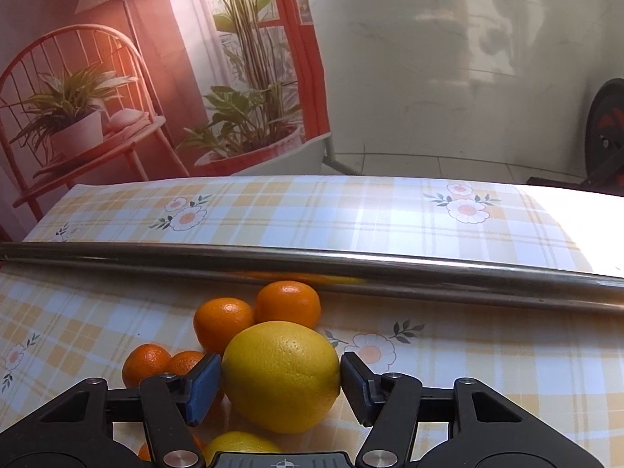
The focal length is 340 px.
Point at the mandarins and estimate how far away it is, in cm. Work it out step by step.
Position in the image: (288, 304)
Endpoints: (255, 299), (321, 306)
Apparent size = sqrt((321 - 255)^2 + (306 - 299)^2) = 66 px
Actual size ≈ 3.9 cm
Depth = focal length * actual size / apparent size = 340 * 3.9 / 66 = 20.1 cm
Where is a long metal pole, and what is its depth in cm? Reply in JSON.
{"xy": [342, 268], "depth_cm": 20.9}
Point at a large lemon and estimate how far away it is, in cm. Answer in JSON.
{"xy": [281, 374], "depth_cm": 12.8}
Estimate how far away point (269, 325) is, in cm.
14.3
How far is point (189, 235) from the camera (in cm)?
30.9
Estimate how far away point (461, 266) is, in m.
0.185
